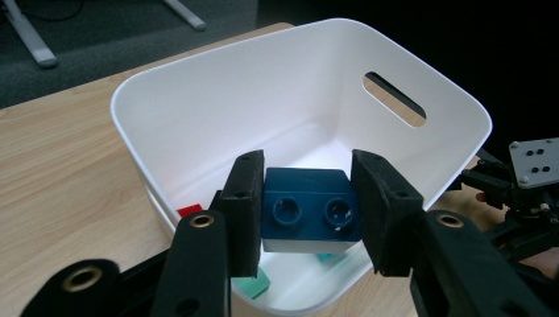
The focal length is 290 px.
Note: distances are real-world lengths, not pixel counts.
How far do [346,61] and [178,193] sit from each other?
0.763ft

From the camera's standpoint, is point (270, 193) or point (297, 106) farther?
point (297, 106)

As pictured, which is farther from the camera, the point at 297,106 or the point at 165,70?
the point at 297,106

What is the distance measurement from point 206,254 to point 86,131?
33.9 centimetres

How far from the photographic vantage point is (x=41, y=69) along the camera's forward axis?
3.972 ft

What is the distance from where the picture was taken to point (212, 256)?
5.8 cm

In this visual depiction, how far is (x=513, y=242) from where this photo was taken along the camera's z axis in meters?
0.265

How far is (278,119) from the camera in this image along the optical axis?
1.147 ft

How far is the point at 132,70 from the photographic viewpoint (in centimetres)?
39.7

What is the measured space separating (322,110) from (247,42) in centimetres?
16.7

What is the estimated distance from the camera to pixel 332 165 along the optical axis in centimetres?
35.9

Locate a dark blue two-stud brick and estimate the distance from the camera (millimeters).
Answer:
[306, 210], 93 millimeters

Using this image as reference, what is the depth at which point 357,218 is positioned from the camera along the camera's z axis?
0.304ft

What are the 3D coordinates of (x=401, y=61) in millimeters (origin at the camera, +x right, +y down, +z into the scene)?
(122, -96, 282)

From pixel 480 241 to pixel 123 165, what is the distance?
326 mm

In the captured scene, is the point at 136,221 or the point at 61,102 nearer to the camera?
the point at 136,221

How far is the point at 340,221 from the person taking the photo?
0.092 meters

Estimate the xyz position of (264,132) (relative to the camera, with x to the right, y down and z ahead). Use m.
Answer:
(-0.017, -0.031, 0.346)
